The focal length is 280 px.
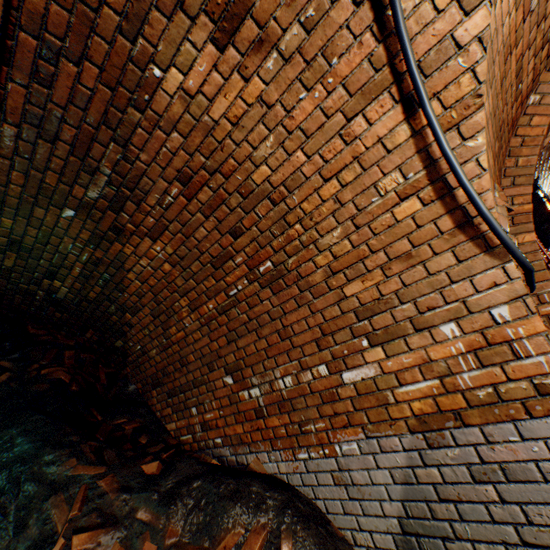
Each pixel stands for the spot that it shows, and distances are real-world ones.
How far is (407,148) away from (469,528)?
2127 millimetres

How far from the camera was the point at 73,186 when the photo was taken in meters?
2.21

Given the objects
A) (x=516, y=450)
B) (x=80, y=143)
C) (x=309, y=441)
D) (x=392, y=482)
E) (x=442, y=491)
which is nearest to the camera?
(x=516, y=450)

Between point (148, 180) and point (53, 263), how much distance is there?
173 centimetres

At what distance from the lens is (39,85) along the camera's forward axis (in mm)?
1636

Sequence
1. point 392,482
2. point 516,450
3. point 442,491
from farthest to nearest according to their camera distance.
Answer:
point 392,482
point 442,491
point 516,450

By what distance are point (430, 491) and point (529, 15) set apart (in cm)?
296

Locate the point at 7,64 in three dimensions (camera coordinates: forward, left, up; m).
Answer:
(1.53, 1.49, 1.17)

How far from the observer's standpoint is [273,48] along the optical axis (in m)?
1.47

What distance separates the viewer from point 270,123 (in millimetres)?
1710

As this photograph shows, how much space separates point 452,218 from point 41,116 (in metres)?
2.61

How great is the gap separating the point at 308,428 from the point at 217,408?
1.16 metres

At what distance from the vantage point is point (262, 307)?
7.87 ft

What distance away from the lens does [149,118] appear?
1.80 meters

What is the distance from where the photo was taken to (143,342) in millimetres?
3521

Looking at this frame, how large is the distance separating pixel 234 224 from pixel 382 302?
1252 mm

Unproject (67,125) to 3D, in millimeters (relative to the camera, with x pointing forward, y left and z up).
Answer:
(1838, 1387, 996)

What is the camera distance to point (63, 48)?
151 cm

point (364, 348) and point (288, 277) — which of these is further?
point (288, 277)

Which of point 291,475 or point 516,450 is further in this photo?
point 291,475

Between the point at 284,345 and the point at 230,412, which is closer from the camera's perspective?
the point at 284,345

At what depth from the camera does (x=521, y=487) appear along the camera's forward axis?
54.6 inches

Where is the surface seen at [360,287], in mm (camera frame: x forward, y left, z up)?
(1891, -588, -86)
